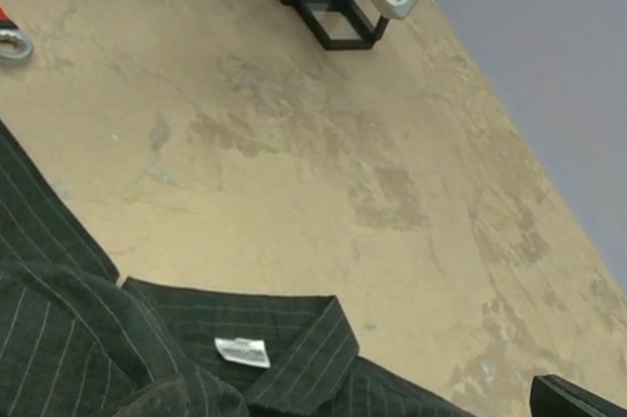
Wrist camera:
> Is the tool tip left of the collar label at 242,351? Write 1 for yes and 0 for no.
0
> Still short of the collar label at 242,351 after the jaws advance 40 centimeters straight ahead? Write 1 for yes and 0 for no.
0
